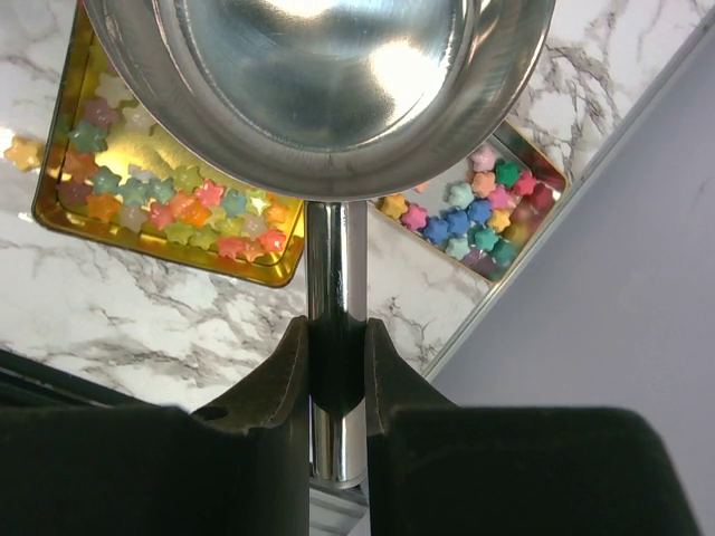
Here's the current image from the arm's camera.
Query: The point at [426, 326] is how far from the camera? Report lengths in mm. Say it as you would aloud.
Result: Four hundred fifty-seven millimetres.
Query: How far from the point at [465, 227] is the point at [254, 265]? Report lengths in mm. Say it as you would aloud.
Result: One hundred ninety-four millimetres.
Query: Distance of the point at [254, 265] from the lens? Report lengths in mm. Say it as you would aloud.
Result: Three hundred sixty millimetres.
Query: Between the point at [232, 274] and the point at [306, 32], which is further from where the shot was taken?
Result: The point at [232, 274].
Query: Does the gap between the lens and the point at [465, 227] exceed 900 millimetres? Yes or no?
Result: No.
